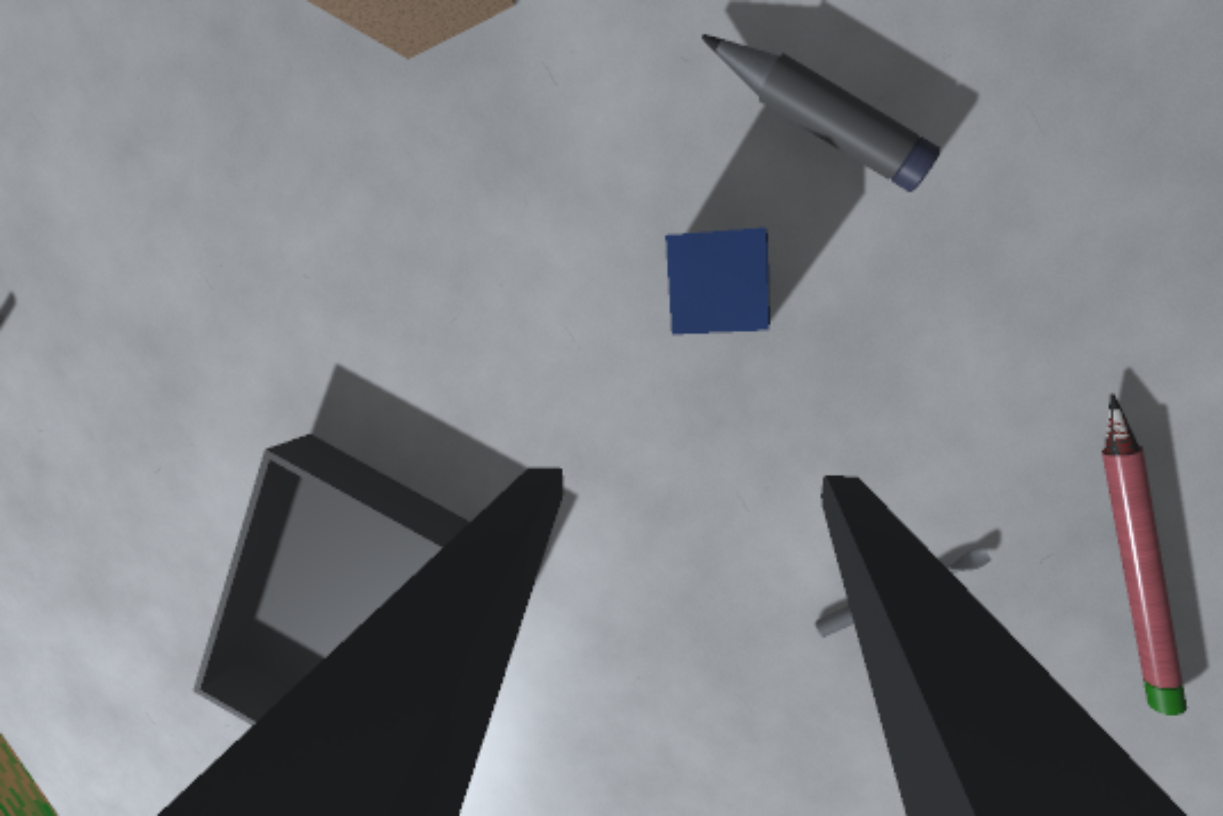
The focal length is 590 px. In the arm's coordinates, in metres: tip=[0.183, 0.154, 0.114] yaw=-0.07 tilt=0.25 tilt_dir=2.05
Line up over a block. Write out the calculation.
Block: pixel (718, 282)
Spot straight below the gripper: (736, 374)
Error right in the picture ≈ -0.006 m
Error up in the picture ≈ 0.039 m
Picture right, in the arm's axes = (cos(yaw), sin(yaw)) = (cos(-0.07), sin(-0.07)) = (0.998, -0.070)
Picture up, in the arm's axes = (-sin(yaw), cos(yaw)) = (0.070, 0.998)
Move = error right × picture right + error up × picture up = -0.006 × (0.998, -0.070) + 0.039 × (0.070, 0.998) = (-0.003, 0.039) m
Target = tip + move = (0.183, 0.154) + (-0.003, 0.039) = (0.180, 0.193) m
Length of the move = √((-0.003)² + 0.039²) = 0.039 m
Already lined up (within 0.02 m)? 0.039 ≥ 0.02, so no
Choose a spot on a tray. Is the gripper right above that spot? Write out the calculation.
Tray: pixel (312, 570)
Spot straight below the gripper: (736, 374)
Error right in the picture ≈ -0.217 m
Error up in the picture ≈ -0.112 m
Picture right, in the arm's axes = (cos(yaw), sin(yaw)) = (cos(-0.07), sin(-0.07)) = (0.998, -0.070)
Picture up, in the arm's axes = (-sin(yaw), cos(yaw)) = (0.070, 0.998)
Move = error right × picture right + error up × picture up = -0.217 × (0.998, -0.070) + (-0.112) × (0.070, 0.998) = (-0.224, -0.097) m
Target = tip + move = (0.183, 0.154) + (-0.224, -0.097) = (-0.041, 0.057) m
Length of the move = √((-0.224)² + (-0.097)²) = 0.244 m
Lined up (within 0.02 m)? 0.244 ≥ 0.02, so no
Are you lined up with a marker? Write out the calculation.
Marker: pixel (830, 113)
Spot straight below the gripper: (736, 374)
Error right in the picture ≈ 0.029 m
Error up in the picture ≈ 0.097 m
Picture right, in the arm's axes = (cos(yaw), sin(yaw)) = (cos(-0.07), sin(-0.07)) = (0.998, -0.070)
Picture up, in the arm's axes = (-sin(yaw), cos(yaw)) = (0.070, 0.998)
Move = error right × picture right + error up × picture up = 0.029 × (0.998, -0.070) + 0.097 × (0.070, 0.998) = (0.036, 0.095) m
Target = tip + move = (0.183, 0.154) + (0.036, 0.095) = (0.219, 0.249) m
Length of the move = √(0.036² + 0.095²) = 0.102 m
Lined up (within 0.02 m)? 0.102 ≥ 0.02, so no
